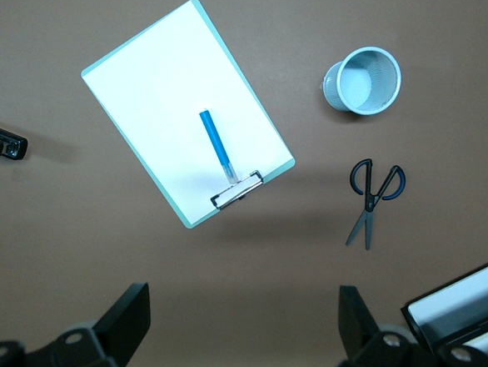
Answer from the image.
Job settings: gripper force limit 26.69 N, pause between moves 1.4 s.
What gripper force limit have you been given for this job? 26.69 N
remaining fingertip advance to the blue marker near (215, 146), in mm? A rough figure will do. Use a full sentence. The along-axis distance from the fingertips to the blue marker near (215, 146) works out to 375 mm.
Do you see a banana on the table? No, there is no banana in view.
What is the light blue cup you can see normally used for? Holding drinks
Estimate the left/right move needed to align the gripper with the blue marker near (215, 146). Give it in mm. A rough figure will do. Use a full sentence. The off-center distance of the blue marker near (215, 146) from the gripper centerline is 73 mm to the left.
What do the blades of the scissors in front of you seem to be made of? Metal
